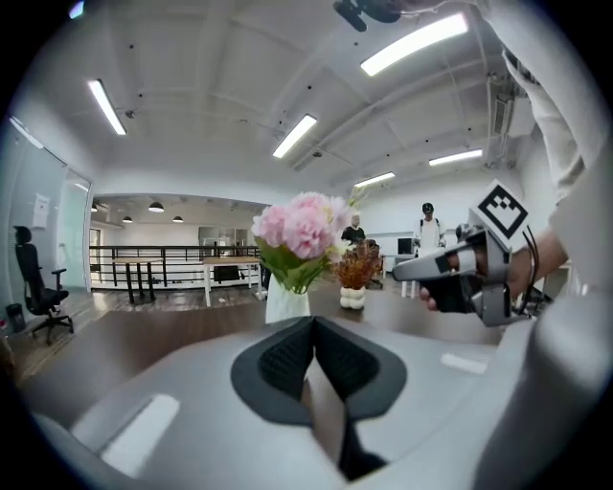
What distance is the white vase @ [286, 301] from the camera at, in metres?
Roughly 0.188 m from the viewpoint.
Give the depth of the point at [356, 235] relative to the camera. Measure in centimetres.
That's 275.7 cm.
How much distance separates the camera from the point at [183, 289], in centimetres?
The point at [183, 289] sits about 252.8 cm away.
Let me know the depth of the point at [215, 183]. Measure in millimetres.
Its depth is about 2861 mm.
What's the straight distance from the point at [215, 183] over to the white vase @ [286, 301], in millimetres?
Straight line: 3721 mm.
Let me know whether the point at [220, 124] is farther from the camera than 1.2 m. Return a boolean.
True
